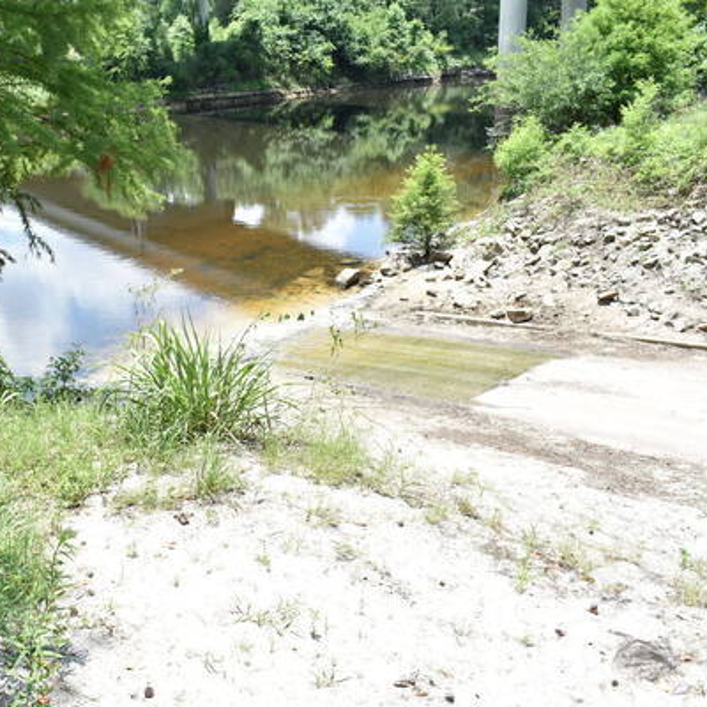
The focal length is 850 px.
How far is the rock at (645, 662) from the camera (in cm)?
358.0
